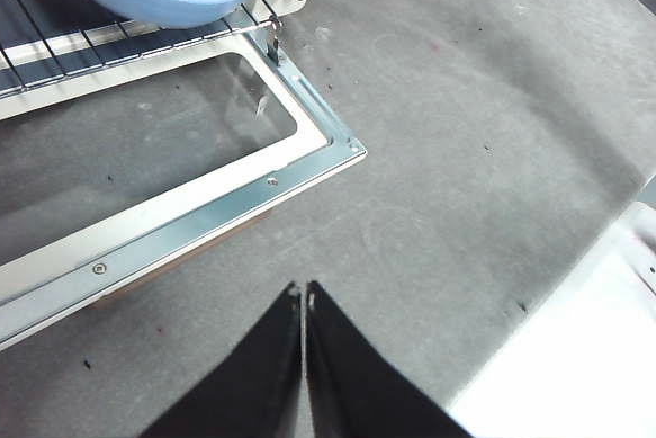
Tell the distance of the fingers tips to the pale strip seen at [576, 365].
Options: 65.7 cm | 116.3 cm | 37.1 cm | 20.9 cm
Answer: 37.1 cm
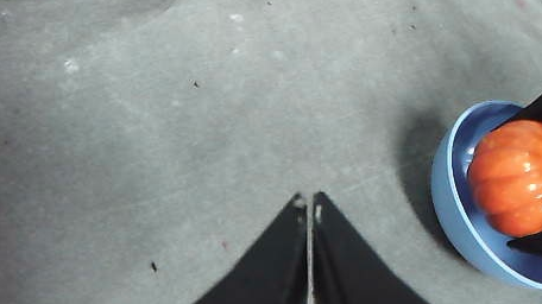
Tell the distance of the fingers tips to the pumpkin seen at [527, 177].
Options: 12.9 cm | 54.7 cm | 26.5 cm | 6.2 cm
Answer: 26.5 cm
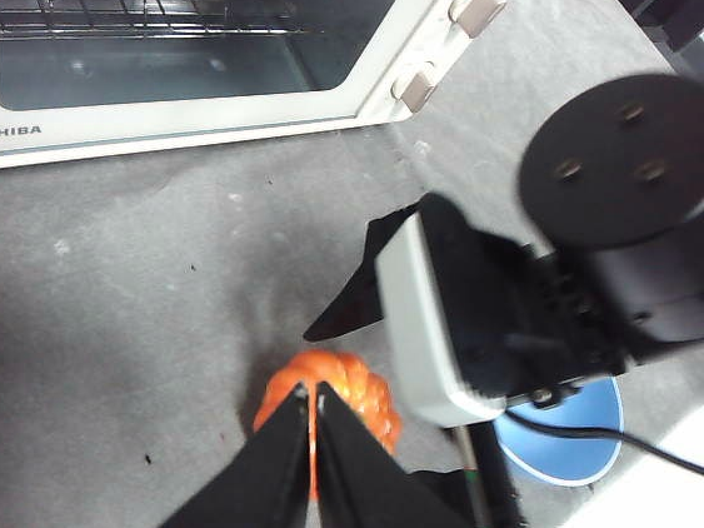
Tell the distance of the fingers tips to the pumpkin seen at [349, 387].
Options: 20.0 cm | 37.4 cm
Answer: 20.0 cm
